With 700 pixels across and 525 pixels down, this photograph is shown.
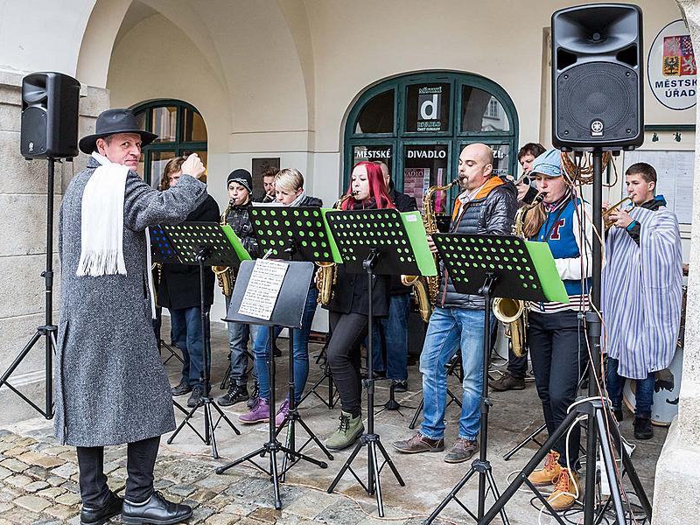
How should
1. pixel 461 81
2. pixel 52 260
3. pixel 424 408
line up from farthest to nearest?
pixel 461 81
pixel 52 260
pixel 424 408

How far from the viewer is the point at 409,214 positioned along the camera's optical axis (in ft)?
11.8

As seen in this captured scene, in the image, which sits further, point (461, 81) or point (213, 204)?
point (461, 81)

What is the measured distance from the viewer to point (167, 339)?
7877 millimetres

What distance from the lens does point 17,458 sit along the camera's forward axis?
14.5 ft

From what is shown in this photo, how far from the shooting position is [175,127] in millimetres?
9489

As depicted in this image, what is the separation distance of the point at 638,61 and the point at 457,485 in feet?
7.08

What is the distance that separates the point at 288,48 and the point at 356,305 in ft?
14.2

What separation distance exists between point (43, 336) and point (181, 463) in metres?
1.72

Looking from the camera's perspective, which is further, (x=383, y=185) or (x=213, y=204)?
(x=213, y=204)

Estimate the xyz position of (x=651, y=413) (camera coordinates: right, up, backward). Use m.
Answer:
(2.05, -1.03, -4.87)

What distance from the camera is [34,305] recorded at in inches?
203

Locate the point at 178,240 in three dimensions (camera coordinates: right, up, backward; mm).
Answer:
(-1092, 142, -4603)

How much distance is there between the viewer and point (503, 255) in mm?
3261

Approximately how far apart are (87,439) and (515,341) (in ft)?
7.48

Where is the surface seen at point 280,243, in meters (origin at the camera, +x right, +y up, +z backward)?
(-0.38, 0.10, -4.00)

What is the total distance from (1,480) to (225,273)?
209cm

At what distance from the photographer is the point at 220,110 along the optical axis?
8.84 meters

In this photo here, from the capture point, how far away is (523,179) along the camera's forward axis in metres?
5.69

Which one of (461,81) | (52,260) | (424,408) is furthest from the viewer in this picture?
(461,81)

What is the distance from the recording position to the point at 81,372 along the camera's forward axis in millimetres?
3328

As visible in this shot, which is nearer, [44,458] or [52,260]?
[44,458]

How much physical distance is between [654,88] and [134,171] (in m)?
4.76
